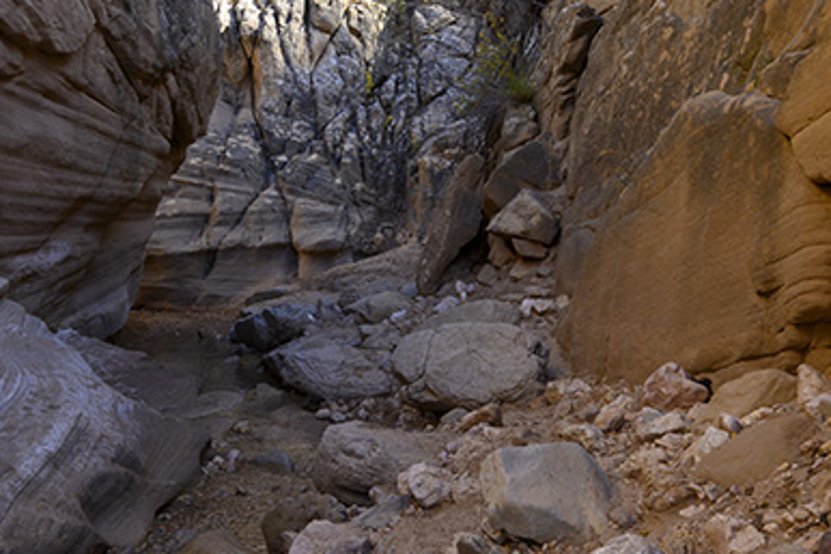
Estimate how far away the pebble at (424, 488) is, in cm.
460.5
